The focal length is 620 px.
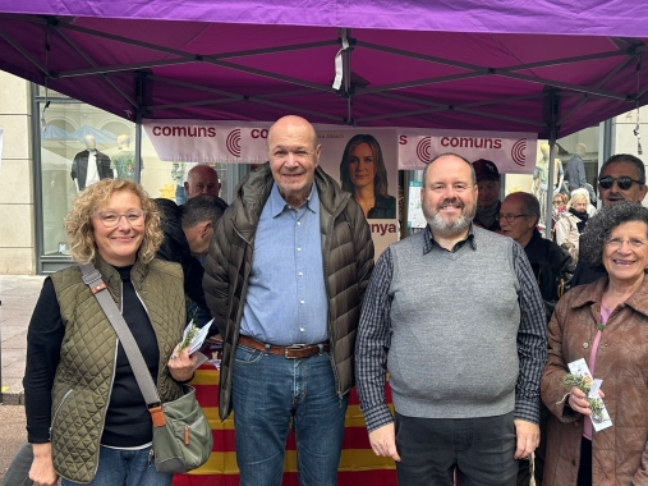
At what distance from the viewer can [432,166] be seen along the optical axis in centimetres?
235

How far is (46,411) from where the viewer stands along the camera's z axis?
7.43ft

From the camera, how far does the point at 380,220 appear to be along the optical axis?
5.75 metres

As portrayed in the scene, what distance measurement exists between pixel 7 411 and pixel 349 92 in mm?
4021

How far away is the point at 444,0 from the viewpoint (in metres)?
2.33

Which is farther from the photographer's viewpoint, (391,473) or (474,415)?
(391,473)

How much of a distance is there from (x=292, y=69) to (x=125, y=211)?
2637 millimetres

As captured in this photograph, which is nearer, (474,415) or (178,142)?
(474,415)

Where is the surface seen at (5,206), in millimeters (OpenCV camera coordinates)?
(-5420, -624, 11161)

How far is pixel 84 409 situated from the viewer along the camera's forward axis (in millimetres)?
2200

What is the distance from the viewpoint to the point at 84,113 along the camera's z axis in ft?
36.8

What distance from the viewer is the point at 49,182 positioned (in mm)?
11345

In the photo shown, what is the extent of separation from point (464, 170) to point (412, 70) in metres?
2.37

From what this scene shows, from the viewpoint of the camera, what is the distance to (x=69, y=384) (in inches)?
88.2

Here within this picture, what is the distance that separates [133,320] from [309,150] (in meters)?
0.92

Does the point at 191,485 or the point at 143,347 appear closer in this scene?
the point at 143,347

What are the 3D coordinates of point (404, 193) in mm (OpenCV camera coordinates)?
(813, -495, 6240)

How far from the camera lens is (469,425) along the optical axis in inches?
88.3

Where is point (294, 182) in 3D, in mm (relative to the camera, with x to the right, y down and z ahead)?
(-114, -241, 2495)

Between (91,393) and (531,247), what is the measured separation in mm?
2652

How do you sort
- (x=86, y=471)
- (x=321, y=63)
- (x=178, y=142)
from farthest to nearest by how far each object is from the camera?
(x=178, y=142)
(x=321, y=63)
(x=86, y=471)

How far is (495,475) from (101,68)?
11.1ft

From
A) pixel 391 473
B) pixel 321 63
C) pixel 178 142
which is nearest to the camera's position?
pixel 391 473
